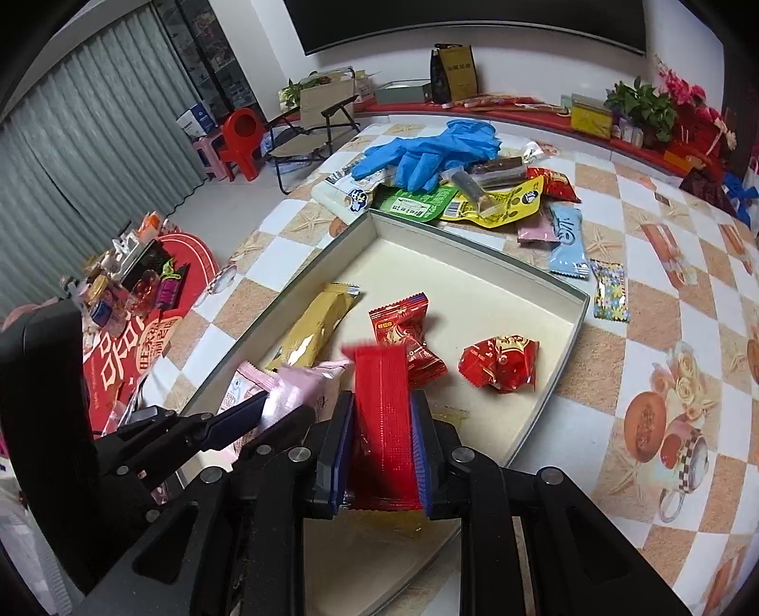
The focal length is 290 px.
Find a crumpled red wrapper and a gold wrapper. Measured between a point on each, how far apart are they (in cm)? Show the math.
Crumpled red wrapper: pixel (501, 362), depth ~ 16.4 cm
Gold wrapper: pixel (315, 331), depth ~ 21.5 cm
Offset in the image plane ~ 12.2 cm
Depth offset = 21.5 - 16.4 = 5.1 cm
Total distance = sqrt(offset in the image plane**2 + depth offset**2) = sqrt(12.2**2 + 5.1**2) = 13.2 cm
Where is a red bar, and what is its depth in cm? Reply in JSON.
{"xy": [381, 416], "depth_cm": 10.8}
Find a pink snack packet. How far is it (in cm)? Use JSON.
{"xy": [304, 383], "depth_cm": 16.1}
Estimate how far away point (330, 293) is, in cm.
24.1
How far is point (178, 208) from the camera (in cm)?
214.8
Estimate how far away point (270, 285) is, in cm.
29.0
